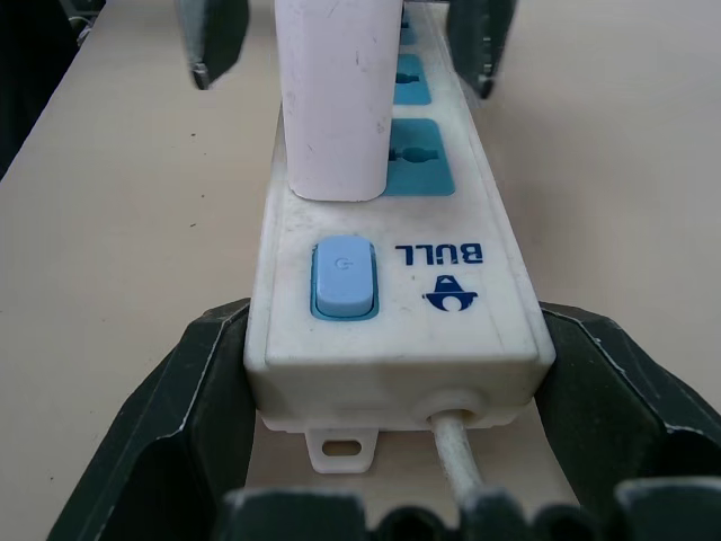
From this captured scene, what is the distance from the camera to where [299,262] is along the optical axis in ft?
0.284

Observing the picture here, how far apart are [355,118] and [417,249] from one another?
0.093ft

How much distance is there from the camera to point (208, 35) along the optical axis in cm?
9.1

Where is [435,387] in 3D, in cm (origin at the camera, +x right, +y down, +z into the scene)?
(1.4, 2.1, 7.8)

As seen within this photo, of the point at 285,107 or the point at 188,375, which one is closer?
the point at 188,375

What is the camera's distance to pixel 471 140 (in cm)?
11.2

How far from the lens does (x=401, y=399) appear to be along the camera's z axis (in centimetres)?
8.0

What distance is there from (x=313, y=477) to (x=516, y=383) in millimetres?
50

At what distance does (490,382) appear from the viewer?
78 mm

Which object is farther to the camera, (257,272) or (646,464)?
(257,272)

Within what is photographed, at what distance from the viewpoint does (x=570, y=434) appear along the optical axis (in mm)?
71

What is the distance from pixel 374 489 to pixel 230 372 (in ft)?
0.156

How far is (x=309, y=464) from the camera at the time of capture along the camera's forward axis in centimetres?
10.0

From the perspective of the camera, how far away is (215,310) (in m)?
0.087

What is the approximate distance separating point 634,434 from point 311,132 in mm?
74

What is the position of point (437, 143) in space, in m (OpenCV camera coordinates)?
(0.021, -0.031, 0.110)

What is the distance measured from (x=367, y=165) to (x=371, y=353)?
39 millimetres

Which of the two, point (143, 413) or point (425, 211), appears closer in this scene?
point (143, 413)

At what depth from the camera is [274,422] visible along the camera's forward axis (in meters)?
0.083

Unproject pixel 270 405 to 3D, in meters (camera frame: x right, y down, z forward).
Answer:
(-0.015, 0.024, 0.079)
